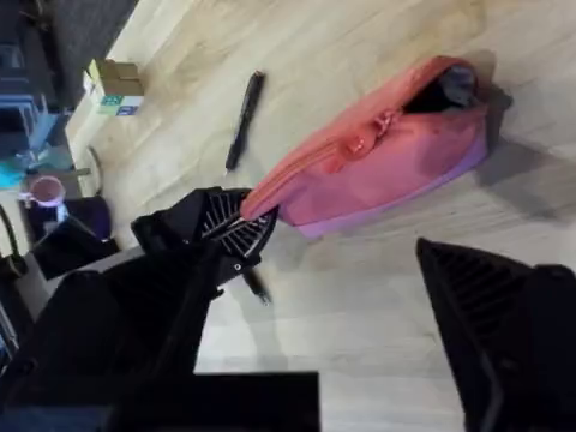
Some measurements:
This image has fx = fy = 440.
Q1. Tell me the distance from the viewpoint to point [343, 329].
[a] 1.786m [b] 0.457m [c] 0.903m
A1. b

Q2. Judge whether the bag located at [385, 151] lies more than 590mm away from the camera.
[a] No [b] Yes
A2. a

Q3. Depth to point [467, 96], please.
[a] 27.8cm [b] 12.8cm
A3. a

